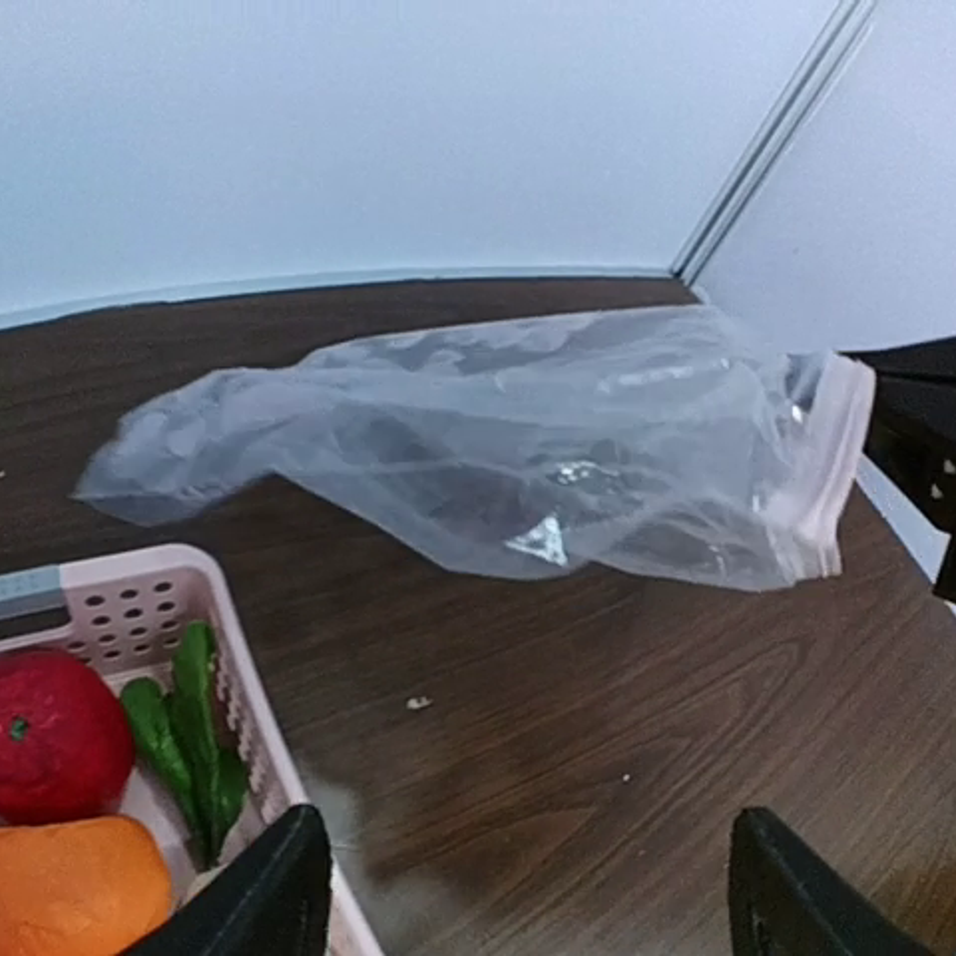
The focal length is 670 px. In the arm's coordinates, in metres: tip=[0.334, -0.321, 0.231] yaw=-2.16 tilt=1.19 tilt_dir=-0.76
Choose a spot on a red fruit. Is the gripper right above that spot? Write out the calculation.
Red fruit: at (42, 731)
Where the gripper would land: (371, 916)
Error right in the image ≈ -0.129 m
Error up in the image ≈ 0.040 m
Image right, in the arm's axes = (cos(yaw), sin(yaw)) = (cos(-2.16), sin(-2.16)) = (-0.556, -0.831)
Image up, in the arm's axes = (-sin(yaw), cos(yaw)) = (0.831, -0.556)
Move = error right · image right + error up · image up = -0.129 · (-0.556, -0.831) + 0.040 · (0.831, -0.556) = (0.105, 0.085) m
Target = tip + move = (0.334, -0.321) + (0.105, 0.085) = (0.439, -0.236) m
Distance to move = √(0.105² + 0.085²) = 0.135 m
Lined up (within 0.02 m)? 0.135 ≥ 0.02, so no
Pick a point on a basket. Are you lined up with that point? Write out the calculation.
Basket: at (118, 608)
Where the gripper would land: (371, 916)
Error right in the image ≈ -0.118 m
Error up in the image ≈ 0.101 m
Image right, in the arm's axes = (cos(yaw), sin(yaw)) = (cos(-2.16), sin(-2.16)) = (-0.556, -0.831)
Image up, in the arm's axes = (-sin(yaw), cos(yaw)) = (0.831, -0.556)
Move = error right · image right + error up · image up = -0.118 · (-0.556, -0.831) + 0.101 · (0.831, -0.556) = (0.150, 0.042) m
Target = tip + move = (0.334, -0.321) + (0.150, 0.042) = (0.484, -0.279) m
Distance to move = √(0.150² + 0.042²) = 0.156 m
Lined up (within 0.02 m)? 0.156 ≥ 0.02, so no
